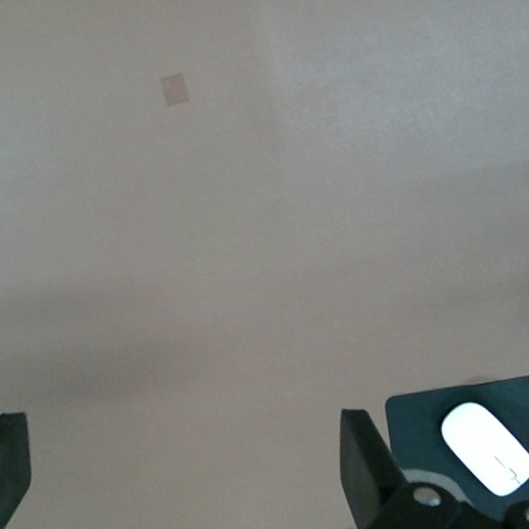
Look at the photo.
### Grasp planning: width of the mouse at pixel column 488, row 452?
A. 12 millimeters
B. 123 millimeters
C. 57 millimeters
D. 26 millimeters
C.

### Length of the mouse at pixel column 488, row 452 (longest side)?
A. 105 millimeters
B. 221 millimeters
A.

